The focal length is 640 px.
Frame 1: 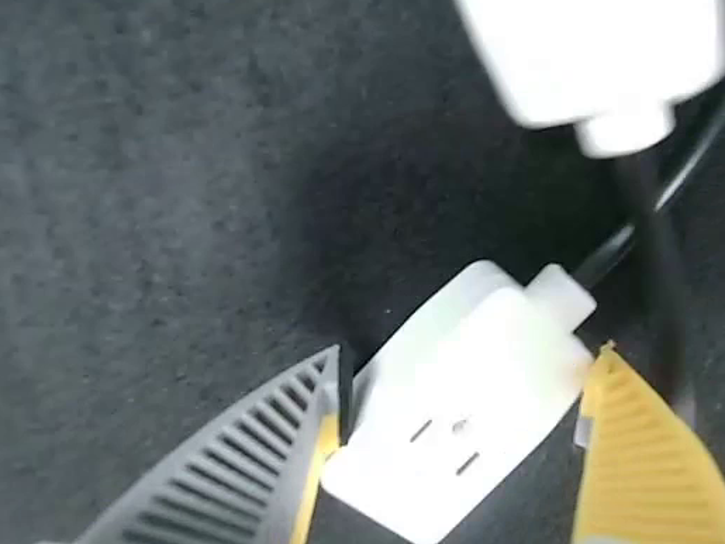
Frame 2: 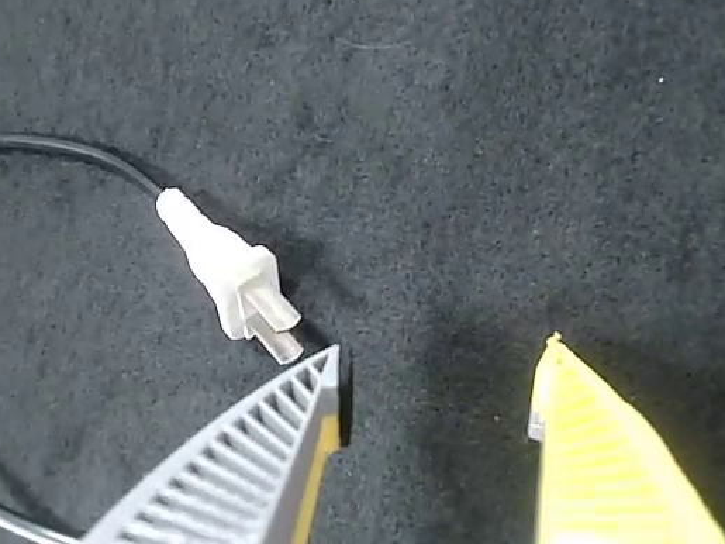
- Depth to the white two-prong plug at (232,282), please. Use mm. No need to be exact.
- ~139 mm
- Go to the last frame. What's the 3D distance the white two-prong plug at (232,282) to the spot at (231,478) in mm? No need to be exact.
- ~56 mm
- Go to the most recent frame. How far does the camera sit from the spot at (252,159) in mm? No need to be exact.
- ~161 mm
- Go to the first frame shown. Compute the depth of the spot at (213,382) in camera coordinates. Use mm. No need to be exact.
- ~135 mm
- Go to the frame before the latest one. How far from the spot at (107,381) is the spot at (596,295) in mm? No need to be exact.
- ~102 mm
